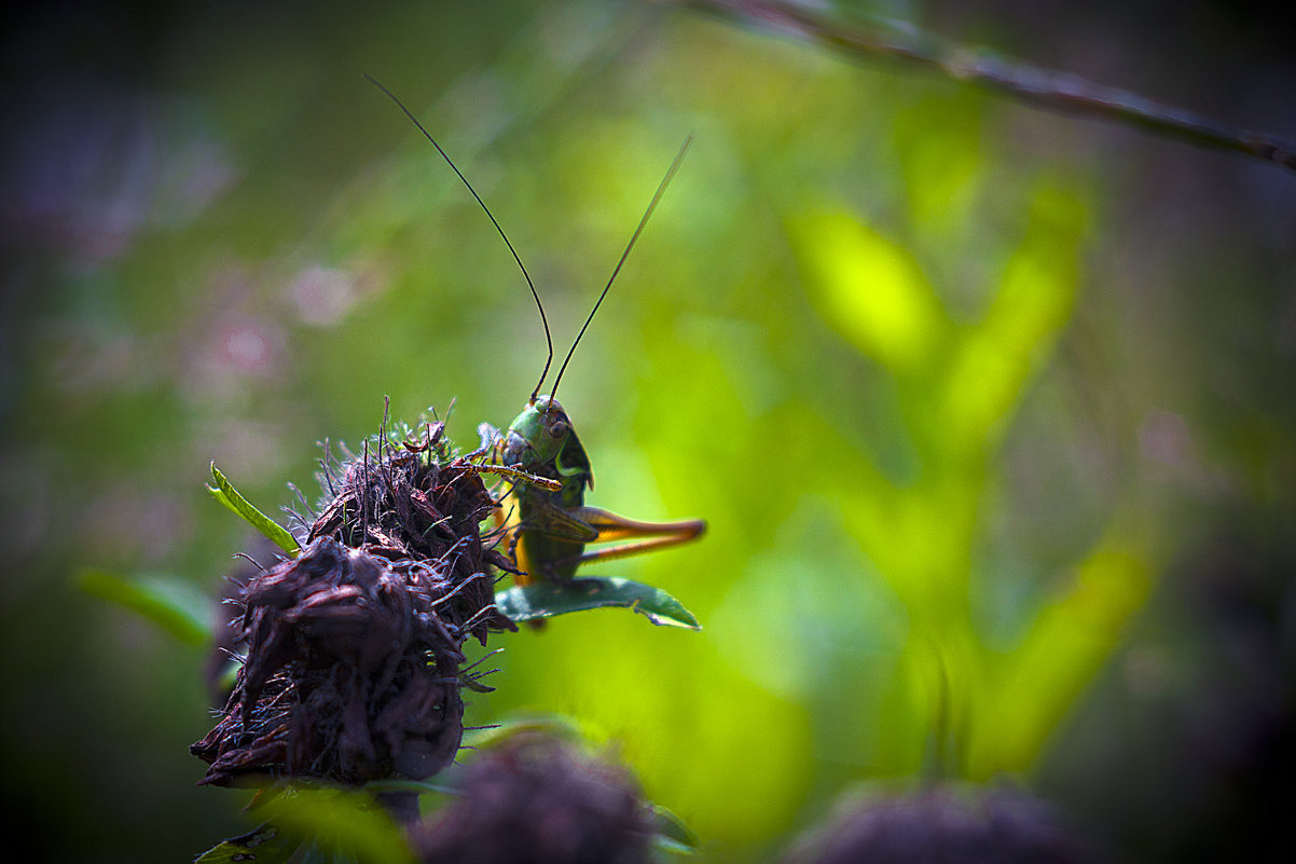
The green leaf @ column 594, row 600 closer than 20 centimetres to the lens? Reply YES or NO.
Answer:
YES
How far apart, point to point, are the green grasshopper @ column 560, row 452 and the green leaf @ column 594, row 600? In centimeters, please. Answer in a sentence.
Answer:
The segment joining the green grasshopper @ column 560, row 452 and the green leaf @ column 594, row 600 has a length of 1.8 centimetres.
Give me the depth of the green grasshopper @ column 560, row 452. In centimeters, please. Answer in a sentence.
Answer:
The depth of the green grasshopper @ column 560, row 452 is 8.2 centimetres.
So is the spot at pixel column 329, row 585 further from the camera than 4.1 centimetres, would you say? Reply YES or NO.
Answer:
YES
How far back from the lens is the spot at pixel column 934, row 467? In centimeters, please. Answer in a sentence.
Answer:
The spot at pixel column 934, row 467 is at a depth of 11.9 centimetres.
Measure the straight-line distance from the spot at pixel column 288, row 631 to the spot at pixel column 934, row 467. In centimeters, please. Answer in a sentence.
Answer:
The distance separating the spot at pixel column 288, row 631 and the spot at pixel column 934, row 467 is roughly 8.9 centimetres.
